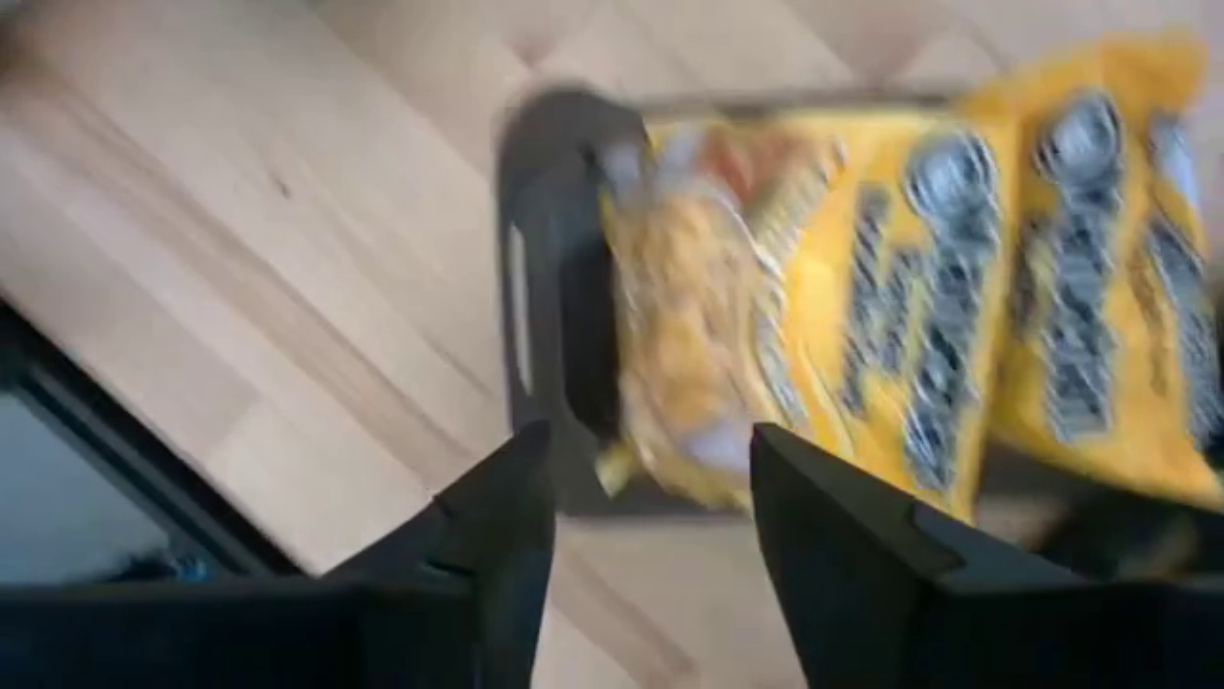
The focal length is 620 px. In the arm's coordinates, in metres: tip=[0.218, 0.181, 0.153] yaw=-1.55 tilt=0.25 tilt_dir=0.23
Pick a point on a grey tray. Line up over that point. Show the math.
Grey tray: at (551, 288)
Where the gripper would land: (656, 369)
Offset right in the image ≈ -0.044 m
Offset up in the image ≈ 0.025 m
Image right, in the arm's axes = (cos(yaw), sin(yaw)) = (cos(-1.55), sin(-1.55)) = (0.021, -1.000)
Image up, in the arm's axes = (-sin(yaw), cos(yaw)) = (1.000, 0.021)
Move = offset right × image right + offset up × image up = -0.044 × (0.021, -1.000) + 0.025 × (1.000, 0.021) = (0.024, 0.045) m
New position = tip + move = (0.218, 0.181) + (0.024, 0.045) = (0.242, 0.226) m
Distance to move = √(0.024² + 0.045²) = 0.051 m
Lined up to begin with (within 0.02 m)? 0.051 ≥ 0.02, so no
